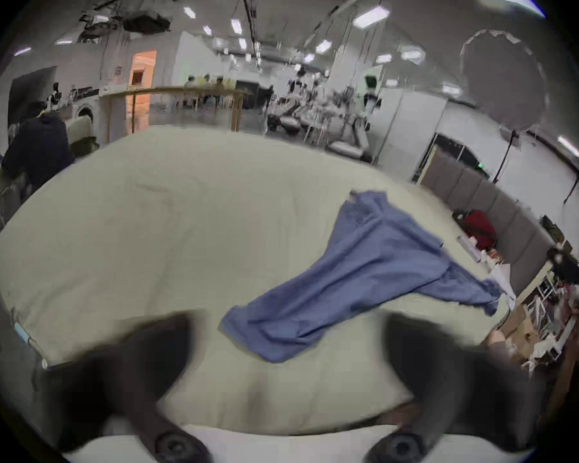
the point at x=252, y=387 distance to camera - 5.3 inches
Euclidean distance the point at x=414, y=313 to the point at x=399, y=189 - 30.8 inches
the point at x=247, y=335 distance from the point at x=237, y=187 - 13.4 inches
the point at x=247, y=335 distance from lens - 7.0 inches
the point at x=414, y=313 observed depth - 9.7 inches
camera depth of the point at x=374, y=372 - 6.4 inches
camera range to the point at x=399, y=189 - 33.0 inches
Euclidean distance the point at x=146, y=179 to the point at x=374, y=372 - 23.5 inches
